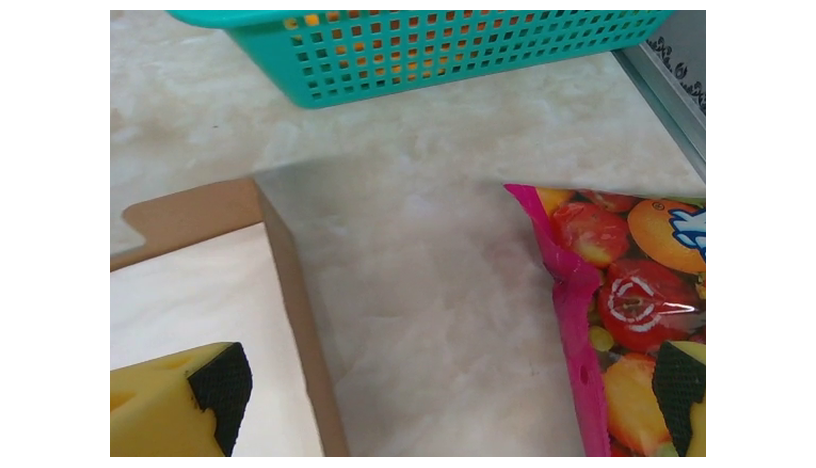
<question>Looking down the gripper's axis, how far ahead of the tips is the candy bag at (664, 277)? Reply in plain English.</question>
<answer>Along the tool axis, the candy bag at (664, 277) sits beyond the tool tip by 3.4 inches.</answer>
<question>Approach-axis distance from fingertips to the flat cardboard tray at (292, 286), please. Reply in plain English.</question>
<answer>Along the gripper's pointing direction, the flat cardboard tray at (292, 286) lies ahead of the fingertips by 3.8 inches.</answer>
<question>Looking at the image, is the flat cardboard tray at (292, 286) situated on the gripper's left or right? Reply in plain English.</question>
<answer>Aligning the TCP with the flat cardboard tray at (292, 286) requires a shift to the left.</answer>
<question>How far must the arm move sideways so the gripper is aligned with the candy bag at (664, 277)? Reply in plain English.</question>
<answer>To line the gripper up with the candy bag at (664, 277), it needs to move 3.8 inches right.</answer>
